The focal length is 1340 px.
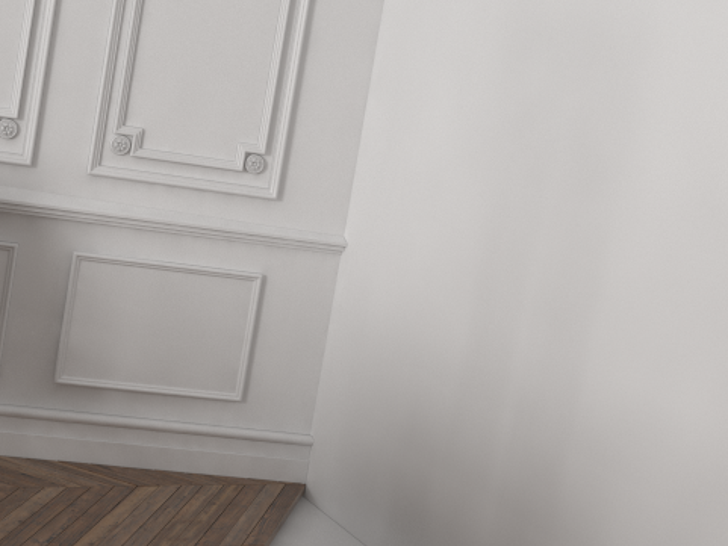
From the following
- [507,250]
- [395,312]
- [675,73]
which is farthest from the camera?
[395,312]

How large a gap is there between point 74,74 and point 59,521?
1.28 meters

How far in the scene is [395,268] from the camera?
13.0ft

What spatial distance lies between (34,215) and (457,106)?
1298 millimetres

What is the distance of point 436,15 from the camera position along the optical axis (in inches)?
152

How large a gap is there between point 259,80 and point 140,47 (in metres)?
0.38

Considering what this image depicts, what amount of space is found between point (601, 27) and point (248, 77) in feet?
3.93

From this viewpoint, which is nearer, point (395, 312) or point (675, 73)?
point (675, 73)

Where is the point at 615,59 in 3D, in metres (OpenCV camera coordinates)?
(0.60, -0.51, 3.24)

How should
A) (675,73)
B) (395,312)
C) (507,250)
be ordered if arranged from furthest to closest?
1. (395,312)
2. (507,250)
3. (675,73)

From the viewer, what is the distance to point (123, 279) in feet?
13.3

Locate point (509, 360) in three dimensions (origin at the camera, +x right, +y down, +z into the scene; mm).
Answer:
(370, 221, 3521)

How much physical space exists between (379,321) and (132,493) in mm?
883

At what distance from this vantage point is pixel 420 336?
12.6 feet

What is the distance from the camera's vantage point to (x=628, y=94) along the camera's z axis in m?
3.20

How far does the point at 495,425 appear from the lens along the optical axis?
3.55 meters

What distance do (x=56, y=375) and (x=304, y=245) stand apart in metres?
0.86

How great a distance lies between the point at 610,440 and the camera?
3201mm

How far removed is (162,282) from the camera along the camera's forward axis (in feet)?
13.4

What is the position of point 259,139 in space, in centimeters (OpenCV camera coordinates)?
(-32, -41, 408)

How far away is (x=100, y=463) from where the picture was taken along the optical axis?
414 cm

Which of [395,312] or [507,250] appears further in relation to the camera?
[395,312]

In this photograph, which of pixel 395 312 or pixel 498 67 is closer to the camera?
pixel 498 67
